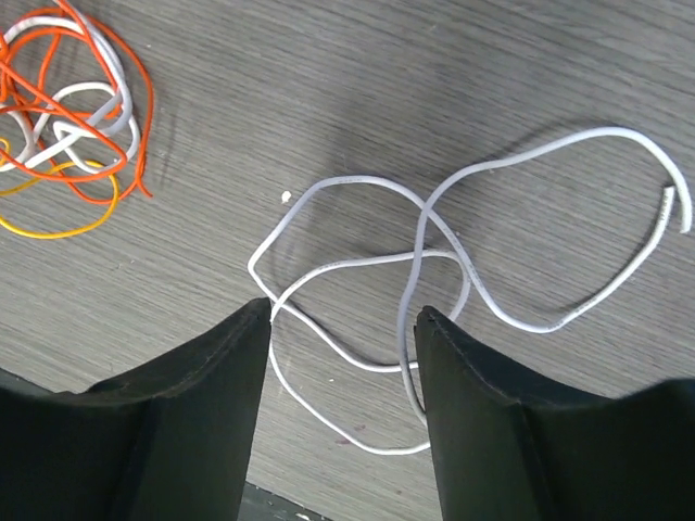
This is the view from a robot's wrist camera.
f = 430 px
The depth of the spot at (660,104) is 136 mm.
Of the spot at (467,43) and the spot at (576,377), the one sitting further away is the spot at (576,377).
Of the spot at (654,152) and the spot at (446,392), the one with the larger depth is the spot at (654,152).
By my estimate, the spot at (111,79) is 160 mm from the camera.
The range from the camera to the spot at (659,258) is 157 mm.
Straight-line distance, the spot at (659,258) to the spot at (654,152): 41 mm.
The vector from the spot at (660,104) to the spot at (446,392) has a length of 118 mm.
